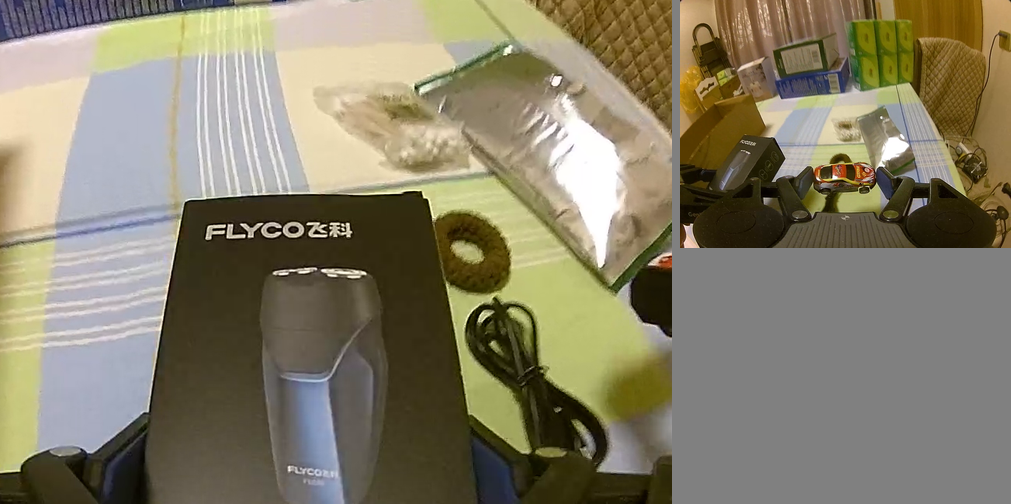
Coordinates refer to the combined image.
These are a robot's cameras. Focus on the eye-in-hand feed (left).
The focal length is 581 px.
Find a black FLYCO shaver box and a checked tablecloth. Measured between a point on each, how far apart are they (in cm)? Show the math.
Black FLYCO shaver box: pixel (309, 366), depth ≈ 14.1 cm
Checked tablecloth: pixel (184, 118), depth ≈ 37.2 cm
Offset across the image ≈ 15.5 cm
Depth offset = 37.2 - 14.1 = 23.1 cm
Distance = sqrt(offset across the image^2 + depth offset^2) = sqrt(15.5^2 + 23.1^2) = 27.8 cm
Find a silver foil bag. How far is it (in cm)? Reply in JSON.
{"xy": [564, 156], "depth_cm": 30.9}
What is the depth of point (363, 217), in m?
0.17
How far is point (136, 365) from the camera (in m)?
0.25
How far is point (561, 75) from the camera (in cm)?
32.7
